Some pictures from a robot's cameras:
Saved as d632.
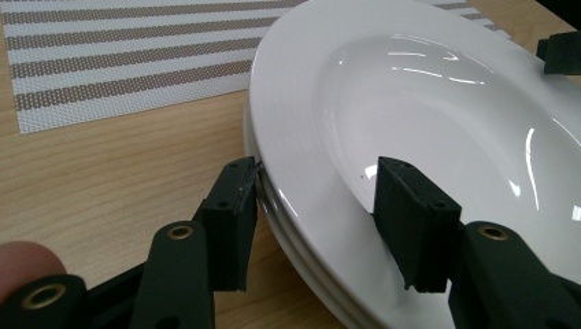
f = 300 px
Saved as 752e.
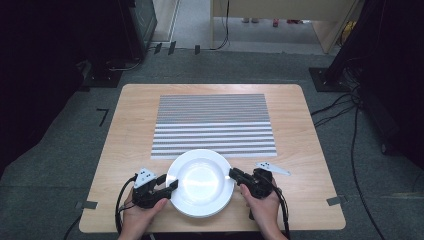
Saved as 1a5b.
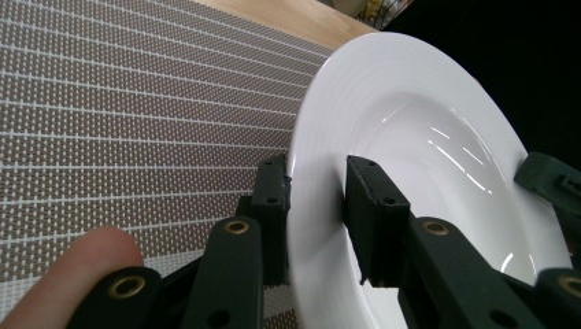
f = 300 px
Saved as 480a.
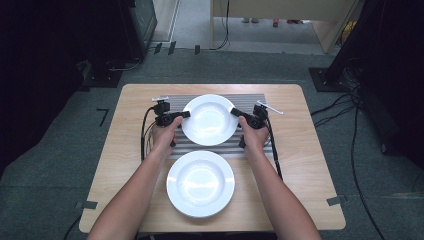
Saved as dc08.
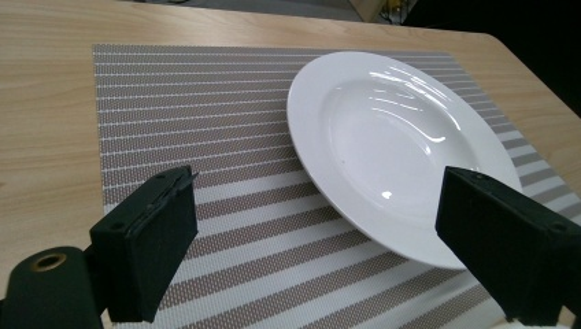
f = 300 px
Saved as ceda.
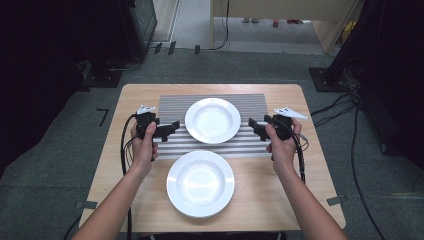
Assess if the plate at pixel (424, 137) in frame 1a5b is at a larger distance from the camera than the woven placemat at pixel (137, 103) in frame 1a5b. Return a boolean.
True
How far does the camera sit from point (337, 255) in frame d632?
8.2 cm.
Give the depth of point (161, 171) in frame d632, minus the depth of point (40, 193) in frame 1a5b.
3.9 cm.
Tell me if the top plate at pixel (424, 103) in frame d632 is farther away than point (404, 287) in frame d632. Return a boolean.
True
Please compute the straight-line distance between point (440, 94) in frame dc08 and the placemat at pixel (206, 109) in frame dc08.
22.8 cm.
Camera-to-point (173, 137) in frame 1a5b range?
14.1 cm.
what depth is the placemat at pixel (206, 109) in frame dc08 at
24.4 cm.
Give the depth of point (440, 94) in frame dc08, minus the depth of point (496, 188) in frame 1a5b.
10.5 cm.
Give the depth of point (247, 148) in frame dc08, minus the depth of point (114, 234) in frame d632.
11.2 cm.
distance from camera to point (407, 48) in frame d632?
17.8 cm.
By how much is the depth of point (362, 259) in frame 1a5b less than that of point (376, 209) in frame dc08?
11.9 cm.
